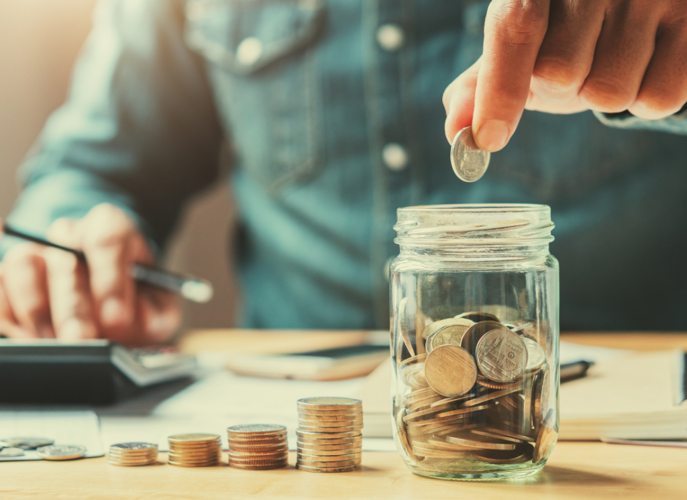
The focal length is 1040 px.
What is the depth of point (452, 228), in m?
0.437
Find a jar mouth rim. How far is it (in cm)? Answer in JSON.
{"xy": [480, 207], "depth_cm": 46.2}
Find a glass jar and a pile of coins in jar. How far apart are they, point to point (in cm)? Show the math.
Glass jar: pixel (474, 340), depth ≈ 42.2 cm
Pile of coins in jar: pixel (474, 393), depth ≈ 42.0 cm
Difference across the image ≈ 2.2 cm
Depth difference = 42.2 − 42.0 = 0.2 cm
Total distance = √(difference across the image² + depth difference²) = √(2.2² + 0.2²) = 2.2 cm
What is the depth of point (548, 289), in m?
0.454
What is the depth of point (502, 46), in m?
0.429
